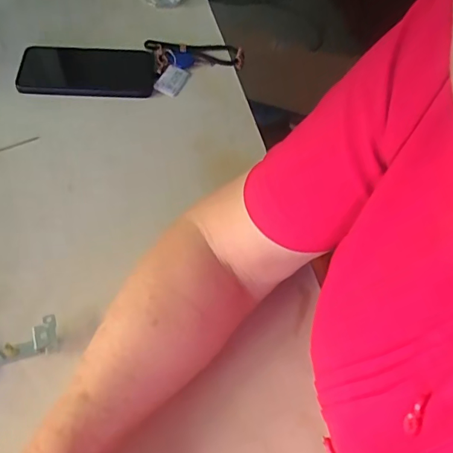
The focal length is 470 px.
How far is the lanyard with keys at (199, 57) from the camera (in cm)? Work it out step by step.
Endpoints: (144, 47), (244, 54)
Physical size: about 12.6 cm
Size in pixels = sqrt((244 - 144)^2 + (54 - 47)^2) = 100 px
Distance from the camera = focal length * physical size / size in pixels = 470 * 12.6 / 100 = 59.2 cm
